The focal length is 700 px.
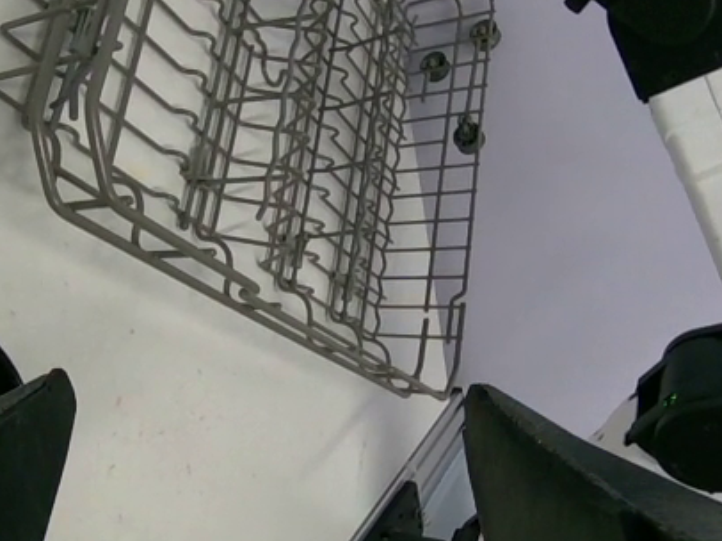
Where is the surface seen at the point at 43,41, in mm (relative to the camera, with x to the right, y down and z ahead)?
(-163, -117, 348)

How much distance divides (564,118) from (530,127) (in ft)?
0.117

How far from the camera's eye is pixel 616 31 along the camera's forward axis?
351mm

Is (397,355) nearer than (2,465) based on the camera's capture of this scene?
No

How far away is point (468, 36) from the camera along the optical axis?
0.763m

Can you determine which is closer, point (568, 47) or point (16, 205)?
point (16, 205)

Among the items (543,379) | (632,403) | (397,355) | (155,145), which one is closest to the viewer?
(155,145)

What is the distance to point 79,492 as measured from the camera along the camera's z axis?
0.359 metres

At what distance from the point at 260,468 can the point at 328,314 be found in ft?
0.491

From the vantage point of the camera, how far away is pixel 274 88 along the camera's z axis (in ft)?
1.796

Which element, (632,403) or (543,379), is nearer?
(632,403)

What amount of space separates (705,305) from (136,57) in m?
0.627

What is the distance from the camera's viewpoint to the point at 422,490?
79.5cm

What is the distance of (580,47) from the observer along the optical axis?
73.6 centimetres

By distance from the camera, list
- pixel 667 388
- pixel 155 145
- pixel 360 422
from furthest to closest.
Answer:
pixel 360 422 → pixel 667 388 → pixel 155 145

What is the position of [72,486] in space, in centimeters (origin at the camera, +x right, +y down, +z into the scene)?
(-15.5, 11.6, 35.5)

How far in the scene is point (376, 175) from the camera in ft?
2.271

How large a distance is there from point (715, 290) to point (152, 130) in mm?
603

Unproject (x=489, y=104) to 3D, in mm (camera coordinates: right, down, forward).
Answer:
(139, -181, 789)

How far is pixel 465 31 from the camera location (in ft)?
2.506

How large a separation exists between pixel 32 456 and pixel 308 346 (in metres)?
0.426

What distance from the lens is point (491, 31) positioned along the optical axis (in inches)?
29.65

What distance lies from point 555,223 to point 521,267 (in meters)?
0.065
